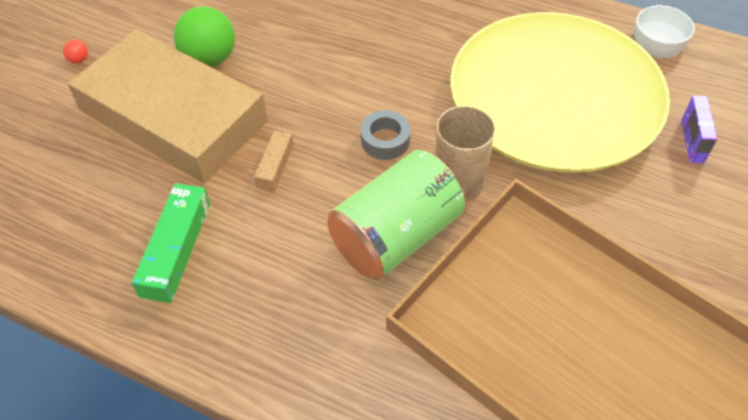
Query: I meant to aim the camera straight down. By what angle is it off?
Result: 35°
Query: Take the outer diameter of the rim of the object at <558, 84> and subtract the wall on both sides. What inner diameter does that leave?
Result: 21.9 cm
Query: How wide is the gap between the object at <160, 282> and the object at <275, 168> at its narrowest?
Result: 4.7 cm
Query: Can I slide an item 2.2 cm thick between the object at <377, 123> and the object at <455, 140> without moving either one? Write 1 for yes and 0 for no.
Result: 1
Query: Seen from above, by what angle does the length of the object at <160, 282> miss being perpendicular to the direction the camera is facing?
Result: 79°
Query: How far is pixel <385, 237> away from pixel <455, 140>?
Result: 15.0 cm
